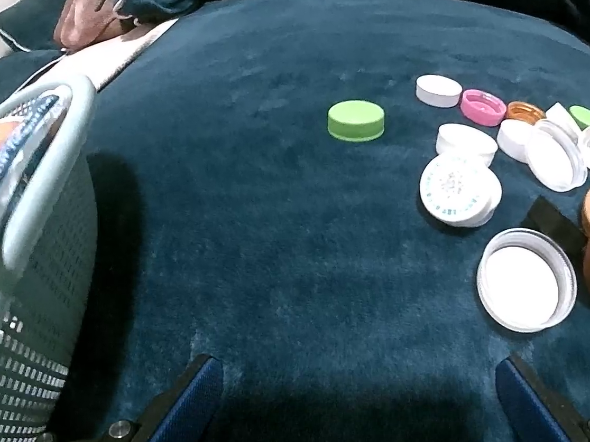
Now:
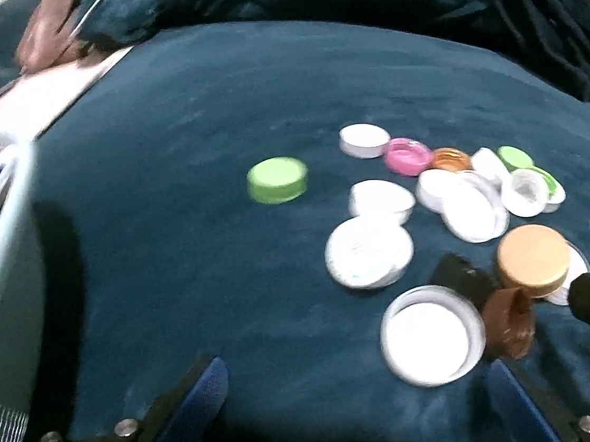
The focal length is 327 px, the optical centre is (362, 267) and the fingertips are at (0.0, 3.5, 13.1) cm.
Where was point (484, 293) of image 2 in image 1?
[576, 239]
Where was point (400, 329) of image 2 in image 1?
[493, 272]
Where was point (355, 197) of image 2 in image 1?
[441, 136]
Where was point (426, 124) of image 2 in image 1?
[494, 80]
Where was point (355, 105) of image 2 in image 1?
[422, 60]
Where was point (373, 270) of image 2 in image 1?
[468, 206]
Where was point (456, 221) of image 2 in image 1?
[538, 168]
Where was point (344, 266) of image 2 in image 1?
[441, 199]
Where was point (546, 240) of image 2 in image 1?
out of view
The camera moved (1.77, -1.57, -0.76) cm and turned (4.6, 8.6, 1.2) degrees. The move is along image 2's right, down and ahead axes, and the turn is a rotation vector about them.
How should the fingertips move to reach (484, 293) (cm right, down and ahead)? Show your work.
Same point in image 1: (576, 239)
Lens distortion: too large to triangulate
Estimated depth ≈ 13.7 cm
Right of the camera ≈ 5.4 cm
Down from the camera ≈ 1.2 cm
Offset = (right, down, depth) - fingertips = (5.4, 1.2, 13.7) - (0.0, 3.5, 13.1) = (5.4, -2.3, 0.6) cm
Between the fingers? no
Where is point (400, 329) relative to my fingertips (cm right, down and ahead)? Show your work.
Same point in image 1: (493, 272)
Lens distortion: too large to triangulate
Estimated depth ≈ 13.0 cm
Right of the camera = (x - centre x) * depth / focal length = (400 - 362) * 13.0 / 327 = 1.5 cm
Down from the camera = (y - centre y) * depth / focal length = (329 - 267) * 13.0 / 327 = 2.5 cm
Offset = (right, down, depth) - fingertips = (1.5, 2.5, 13.0) - (0.0, 3.5, 13.1) = (1.5, -1.0, -0.1) cm
Between the fingers? yes
